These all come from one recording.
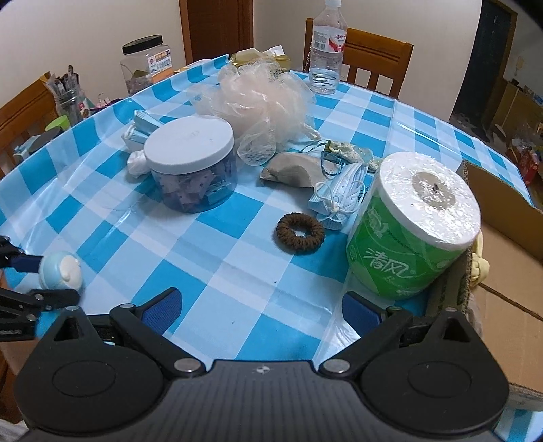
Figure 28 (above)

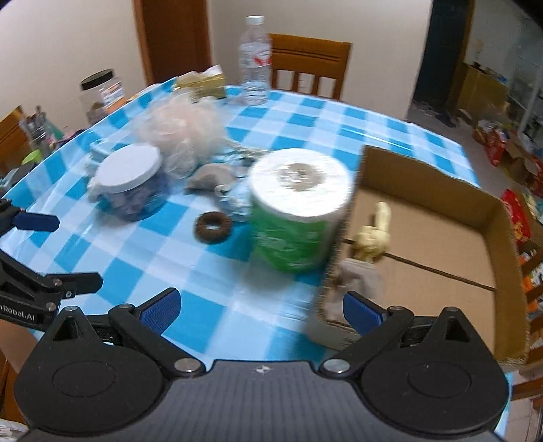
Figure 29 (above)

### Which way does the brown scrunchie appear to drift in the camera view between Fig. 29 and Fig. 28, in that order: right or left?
right

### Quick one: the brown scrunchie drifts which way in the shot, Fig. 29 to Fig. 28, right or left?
right

